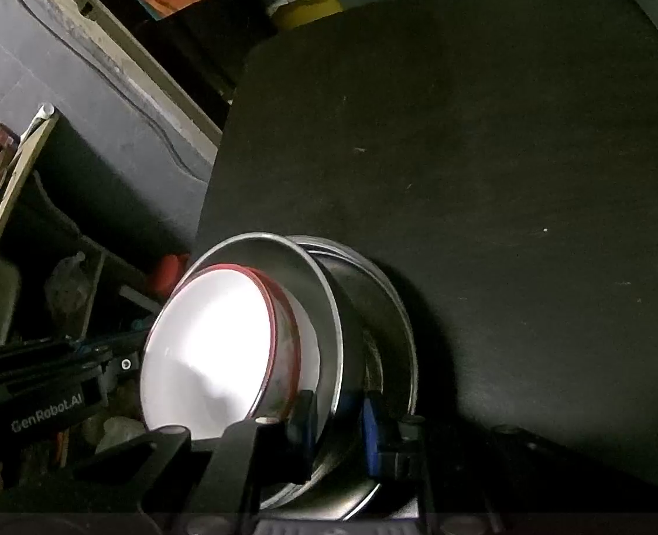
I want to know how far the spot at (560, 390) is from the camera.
About 7.3 in.
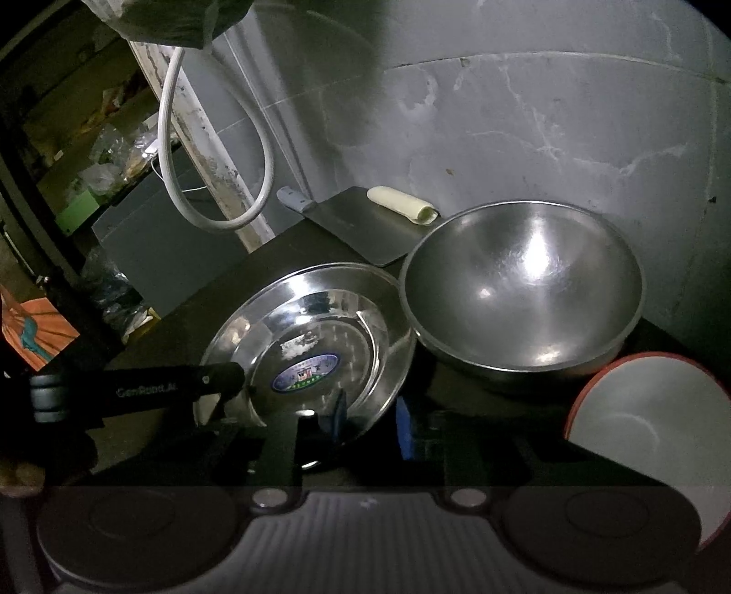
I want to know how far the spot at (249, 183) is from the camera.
About 22.7 in.
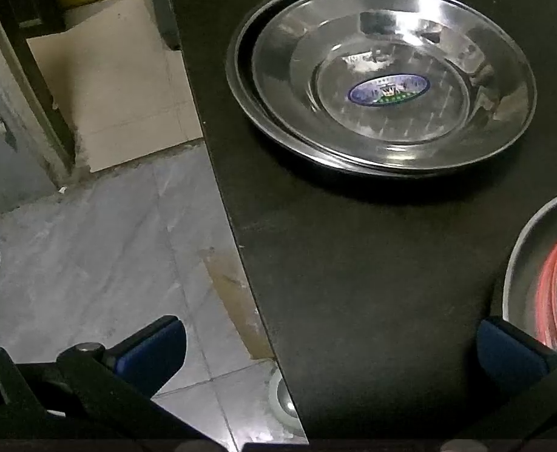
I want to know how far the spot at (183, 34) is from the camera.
About 11.5 in.
